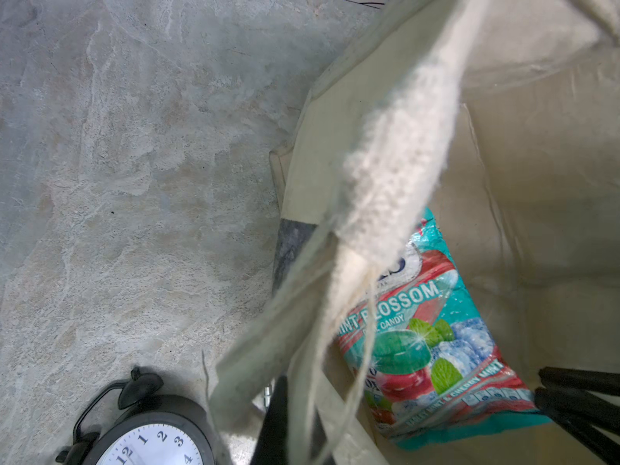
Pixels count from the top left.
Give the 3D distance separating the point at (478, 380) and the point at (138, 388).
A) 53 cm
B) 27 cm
B)
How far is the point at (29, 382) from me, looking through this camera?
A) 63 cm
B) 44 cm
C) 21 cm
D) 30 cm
C)
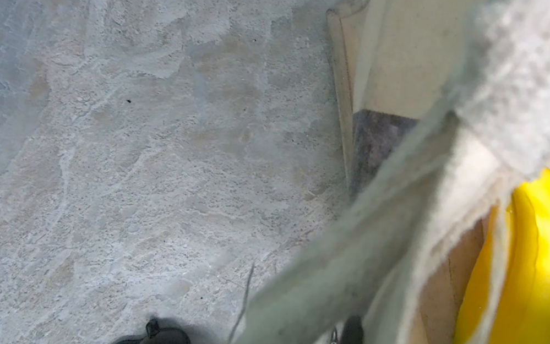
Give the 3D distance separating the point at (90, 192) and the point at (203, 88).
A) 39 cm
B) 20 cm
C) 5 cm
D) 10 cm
D)
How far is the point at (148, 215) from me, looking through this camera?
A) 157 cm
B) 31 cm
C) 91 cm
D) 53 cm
B)
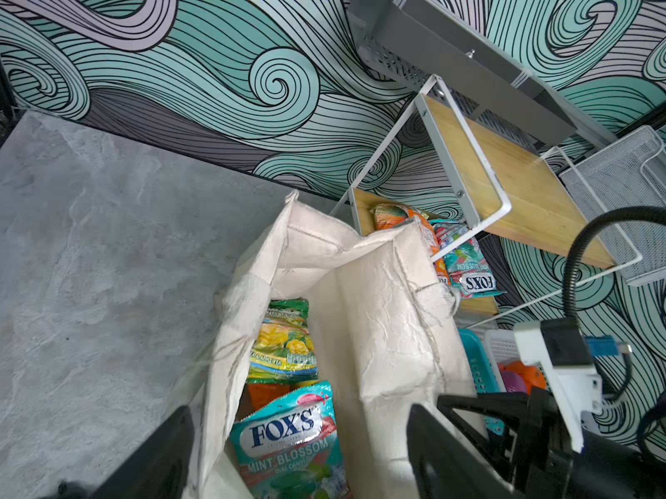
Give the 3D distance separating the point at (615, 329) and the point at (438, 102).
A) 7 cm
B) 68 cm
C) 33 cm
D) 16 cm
B)
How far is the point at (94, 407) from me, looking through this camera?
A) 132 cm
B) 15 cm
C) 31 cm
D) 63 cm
C)
